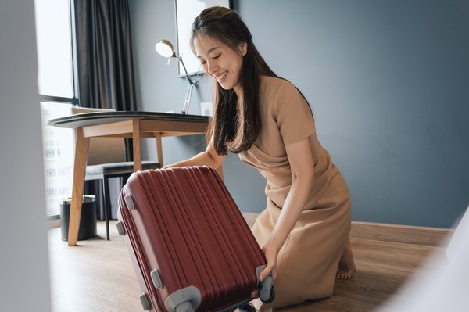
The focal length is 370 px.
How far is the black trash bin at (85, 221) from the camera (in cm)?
247.1
